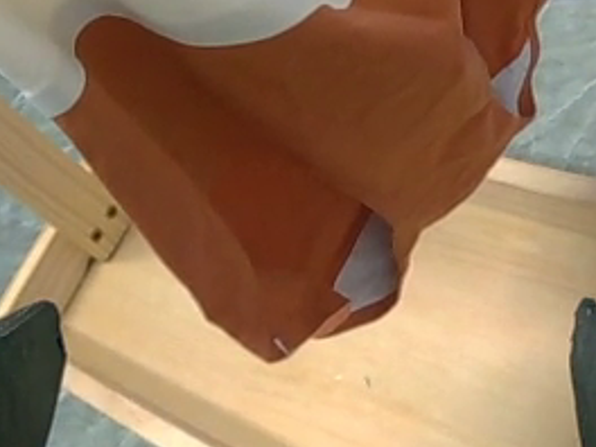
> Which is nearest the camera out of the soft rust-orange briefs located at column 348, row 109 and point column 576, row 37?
soft rust-orange briefs located at column 348, row 109
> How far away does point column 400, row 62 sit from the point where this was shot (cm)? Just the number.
25
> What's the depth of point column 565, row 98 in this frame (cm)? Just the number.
57
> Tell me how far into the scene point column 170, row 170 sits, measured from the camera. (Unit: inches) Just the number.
10
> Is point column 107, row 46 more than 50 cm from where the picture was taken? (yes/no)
no
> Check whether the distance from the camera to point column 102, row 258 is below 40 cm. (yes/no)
no
